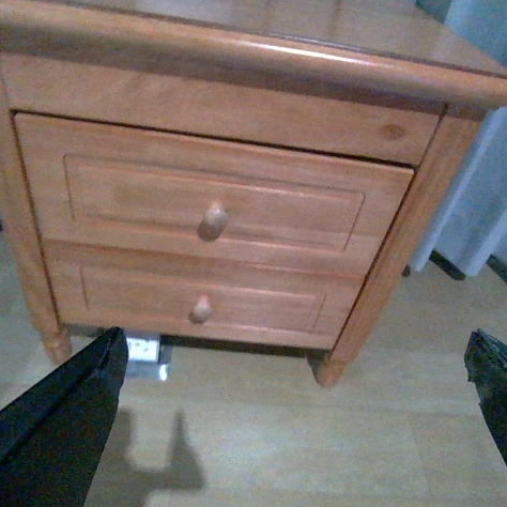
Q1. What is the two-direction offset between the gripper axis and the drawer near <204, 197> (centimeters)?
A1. left 5.9 cm and down 8.8 cm

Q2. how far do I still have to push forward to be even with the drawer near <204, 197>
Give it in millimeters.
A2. 311 mm

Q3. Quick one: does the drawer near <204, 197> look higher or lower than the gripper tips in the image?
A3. higher

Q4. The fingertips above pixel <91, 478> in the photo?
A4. yes

